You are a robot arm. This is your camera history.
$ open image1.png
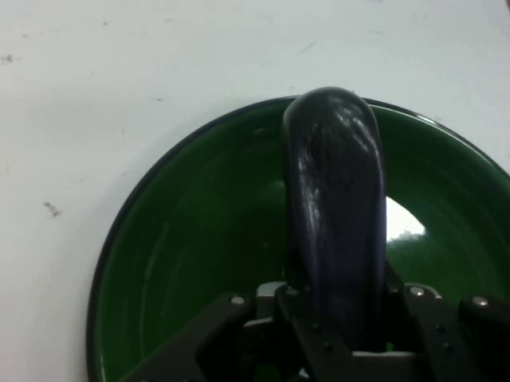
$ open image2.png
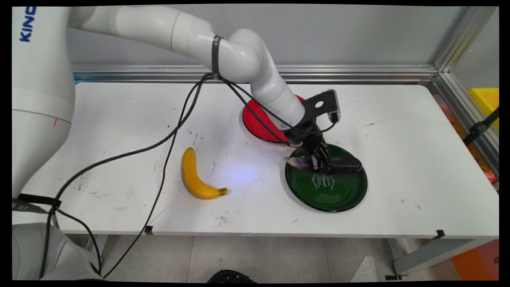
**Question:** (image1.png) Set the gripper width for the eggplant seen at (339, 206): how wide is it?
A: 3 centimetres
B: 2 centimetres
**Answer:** A

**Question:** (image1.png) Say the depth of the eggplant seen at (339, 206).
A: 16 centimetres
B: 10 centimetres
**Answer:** A

